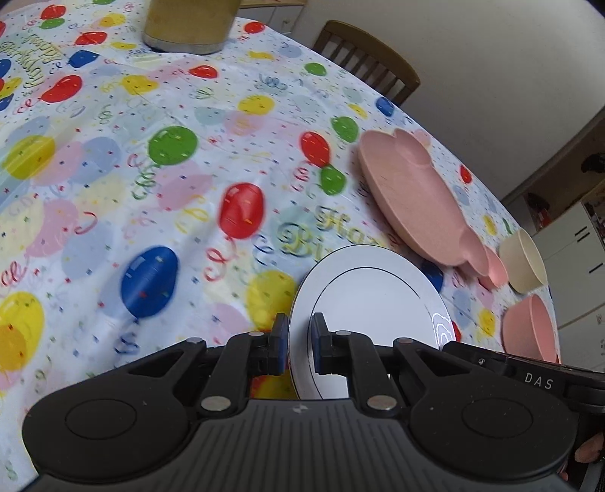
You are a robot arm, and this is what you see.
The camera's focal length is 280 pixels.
Range to pixel [464, 126] (m)? Digits only.

0.97

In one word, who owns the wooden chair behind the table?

Unknown

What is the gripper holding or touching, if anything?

The rim of the white plate, it appears

From where the camera sits, does the pink bear plate at pixel [411, 197] lie nearer than the white plate at pixel [378, 295]? Reply YES or NO.

NO

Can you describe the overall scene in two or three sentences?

A table is covered with a colorful birthday tablecloth printed with balloons. On it are a white plate with dark rings, a pink dish with rounded ears, and pink and cream cups or bowls, with a black gripper in the foreground. A wooden chair stands behind the table, and white cabinets are visible to the right.

